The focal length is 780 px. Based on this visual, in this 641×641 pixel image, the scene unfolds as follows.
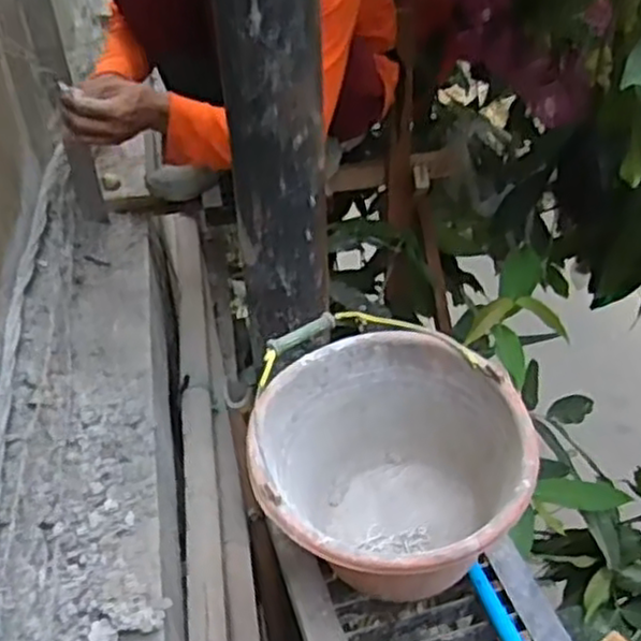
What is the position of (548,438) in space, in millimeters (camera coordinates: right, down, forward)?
(555, 290, 1818)

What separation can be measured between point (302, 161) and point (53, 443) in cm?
52.2

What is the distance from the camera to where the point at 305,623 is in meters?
0.798

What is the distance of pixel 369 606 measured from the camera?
834 millimetres

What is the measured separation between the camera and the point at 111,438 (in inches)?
45.54

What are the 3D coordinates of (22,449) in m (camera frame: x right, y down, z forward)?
(-0.392, 0.177, 1.052)

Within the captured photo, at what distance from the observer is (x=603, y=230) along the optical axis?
5.889 feet

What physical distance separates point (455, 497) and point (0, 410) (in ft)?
2.087

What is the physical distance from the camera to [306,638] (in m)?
0.789

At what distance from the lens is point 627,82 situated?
988 millimetres

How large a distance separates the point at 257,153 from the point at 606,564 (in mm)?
1129

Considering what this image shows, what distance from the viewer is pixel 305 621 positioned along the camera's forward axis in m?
0.799

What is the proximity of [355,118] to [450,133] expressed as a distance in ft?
2.178

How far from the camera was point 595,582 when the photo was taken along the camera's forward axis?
1525 mm

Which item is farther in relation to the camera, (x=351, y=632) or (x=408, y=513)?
(x=408, y=513)

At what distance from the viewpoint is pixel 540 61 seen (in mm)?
1964

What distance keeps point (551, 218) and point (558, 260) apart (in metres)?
0.231

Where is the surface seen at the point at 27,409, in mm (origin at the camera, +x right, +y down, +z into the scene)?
(-408, 133, 1124)

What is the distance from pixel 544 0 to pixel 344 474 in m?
1.237
